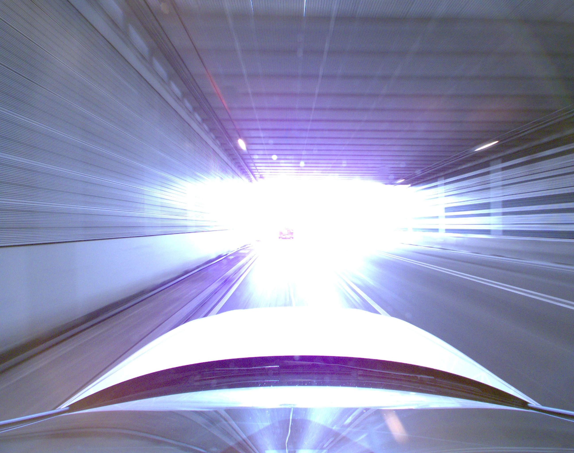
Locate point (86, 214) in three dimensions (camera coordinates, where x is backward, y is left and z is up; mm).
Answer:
(-3377, 3220, 175)

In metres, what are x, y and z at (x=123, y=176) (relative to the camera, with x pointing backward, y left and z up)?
(-4.14, 3.24, 0.93)

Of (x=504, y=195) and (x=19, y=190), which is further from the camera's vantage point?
(x=504, y=195)

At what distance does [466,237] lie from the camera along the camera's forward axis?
12005 millimetres

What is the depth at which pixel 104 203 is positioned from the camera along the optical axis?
3.72 m

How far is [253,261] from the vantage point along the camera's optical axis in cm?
933

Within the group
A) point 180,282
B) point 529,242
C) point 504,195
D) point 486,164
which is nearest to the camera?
point 180,282

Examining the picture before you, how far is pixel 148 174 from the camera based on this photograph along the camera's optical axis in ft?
16.0

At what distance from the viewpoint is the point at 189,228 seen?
6931 millimetres

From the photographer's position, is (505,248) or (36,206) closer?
(36,206)

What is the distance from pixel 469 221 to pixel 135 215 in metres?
16.8

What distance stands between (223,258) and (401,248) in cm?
1109

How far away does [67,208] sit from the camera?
10.2 ft

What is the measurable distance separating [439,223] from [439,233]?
0.82 meters

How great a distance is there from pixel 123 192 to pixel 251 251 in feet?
28.6

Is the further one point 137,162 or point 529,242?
point 529,242

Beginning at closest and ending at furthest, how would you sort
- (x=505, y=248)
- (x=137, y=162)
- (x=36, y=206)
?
(x=36, y=206), (x=137, y=162), (x=505, y=248)

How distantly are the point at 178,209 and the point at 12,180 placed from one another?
12.2ft

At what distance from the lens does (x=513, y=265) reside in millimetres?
7426

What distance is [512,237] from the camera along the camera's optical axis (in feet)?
35.3

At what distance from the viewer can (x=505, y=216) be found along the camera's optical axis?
11.1 m

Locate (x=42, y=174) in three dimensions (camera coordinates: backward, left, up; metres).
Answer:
(-2.79, 3.23, 0.65)

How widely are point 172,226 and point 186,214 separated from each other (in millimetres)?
872
